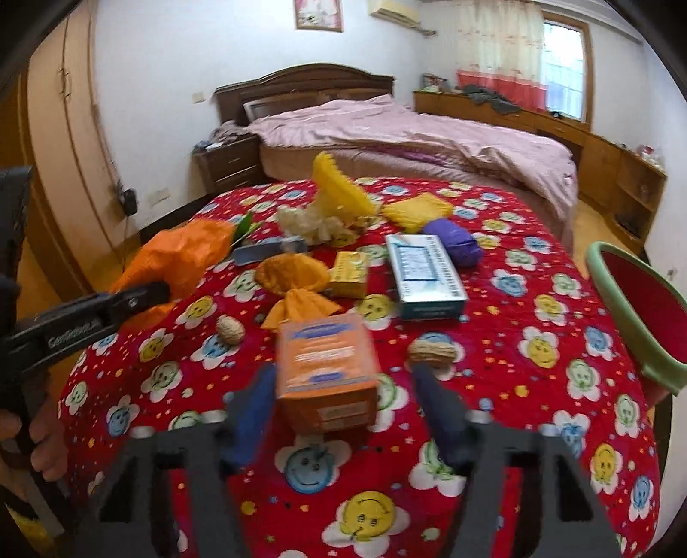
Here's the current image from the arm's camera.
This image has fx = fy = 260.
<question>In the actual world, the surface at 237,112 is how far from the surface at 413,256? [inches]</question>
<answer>85.9 inches.</answer>
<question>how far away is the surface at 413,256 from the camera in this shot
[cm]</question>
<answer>21.1 centimetres.</answer>
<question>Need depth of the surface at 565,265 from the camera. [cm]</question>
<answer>21.8 centimetres.</answer>
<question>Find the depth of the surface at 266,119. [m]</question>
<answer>1.632 metres.</answer>
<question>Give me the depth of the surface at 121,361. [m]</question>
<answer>0.175 metres.</answer>
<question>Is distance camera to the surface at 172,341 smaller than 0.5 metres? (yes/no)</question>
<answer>Yes.</answer>
